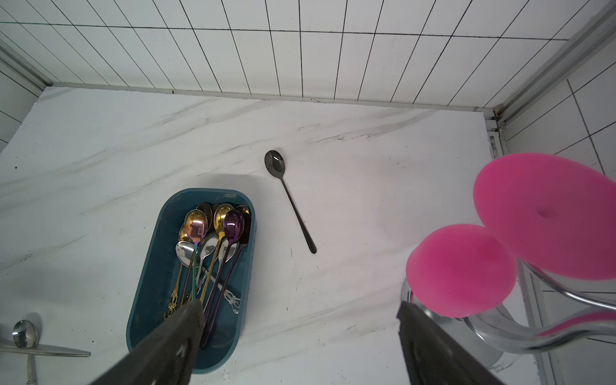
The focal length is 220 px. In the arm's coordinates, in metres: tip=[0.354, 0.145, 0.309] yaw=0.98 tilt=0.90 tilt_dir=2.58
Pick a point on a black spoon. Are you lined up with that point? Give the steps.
Black spoon: pixel (293, 207)
Where the gripper would land if lowered vertically: (306, 303)
Gap right in the image ≈ -0.024 m
Gap up in the image ≈ 0.157 m
Image right, in the arm's axes = (cos(yaw), sin(yaw)) = (cos(0.98), sin(0.98)) = (0.557, 0.830)
Image up, in the arm's axes = (-sin(yaw), cos(yaw)) = (-0.830, 0.557)
Move = gap right × image right + gap up × image up = -0.024 × (0.557, 0.830) + 0.157 × (-0.830, 0.557) = (-0.144, 0.068) m
Goal = tip + move = (0.354, 0.145) + (-0.144, 0.068) = (0.210, 0.213) m
Length of the move = √((-0.144)² + 0.068²) = 0.159 m
Lined up (within 0.02 m)? 0.159 ≥ 0.02, so no
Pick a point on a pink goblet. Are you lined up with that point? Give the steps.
Pink goblet: pixel (463, 270)
Where the gripper would land if lowered vertically: (306, 303)
Gap right in the image ≈ 0.138 m
Gap up in the image ≈ 0.029 m
Image right, in the arm's axes = (cos(yaw), sin(yaw)) = (cos(0.98), sin(0.98)) = (0.557, 0.830)
Image up, in the arm's axes = (-sin(yaw), cos(yaw)) = (-0.830, 0.557)
Move = gap right × image right + gap up × image up = 0.138 × (0.557, 0.830) + 0.029 × (-0.830, 0.557) = (0.053, 0.131) m
Goal = tip + move = (0.354, 0.145) + (0.053, 0.131) = (0.407, 0.276) m
Length of the move = √(0.053² + 0.131²) = 0.141 m
Lined up (within 0.02 m)? 0.141 ≥ 0.02, so no
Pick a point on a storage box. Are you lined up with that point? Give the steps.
Storage box: pixel (156, 283)
Where the gripper would land if lowered vertically: (306, 303)
Gap right in the image ≈ -0.243 m
Gap up in the image ≈ 0.025 m
Image right, in the arm's axes = (cos(yaw), sin(yaw)) = (cos(0.98), sin(0.98)) = (0.557, 0.830)
Image up, in the arm's axes = (-sin(yaw), cos(yaw)) = (-0.830, 0.557)
Move = gap right × image right + gap up × image up = -0.243 × (0.557, 0.830) + 0.025 × (-0.830, 0.557) = (-0.156, -0.188) m
Goal = tip + move = (0.354, 0.145) + (-0.156, -0.188) = (0.198, -0.043) m
Length of the move = √((-0.156)² + (-0.188)²) = 0.244 m
Lined up (within 0.02 m)? 0.244 ≥ 0.02, so no
